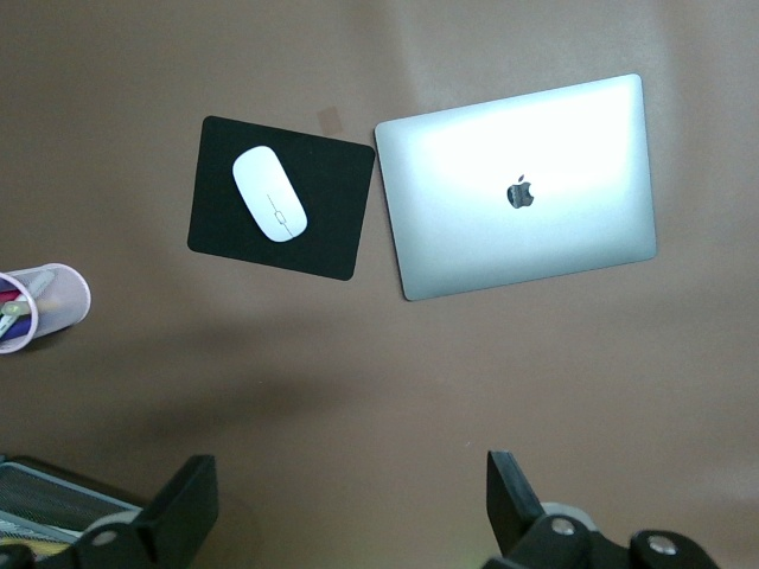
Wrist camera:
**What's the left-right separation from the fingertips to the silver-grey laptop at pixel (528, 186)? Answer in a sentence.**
With respect to the gripper tips, the lateral displacement of the silver-grey laptop at pixel (528, 186) is 17.7 centimetres to the right.

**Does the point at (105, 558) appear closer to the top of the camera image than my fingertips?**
No.

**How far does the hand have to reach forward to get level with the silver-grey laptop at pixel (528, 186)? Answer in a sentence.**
To be level with the silver-grey laptop at pixel (528, 186), the gripper must still advance 37.9 centimetres.

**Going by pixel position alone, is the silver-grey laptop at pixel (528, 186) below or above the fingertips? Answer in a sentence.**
In the photo, the silver-grey laptop at pixel (528, 186) is above the fingertips.

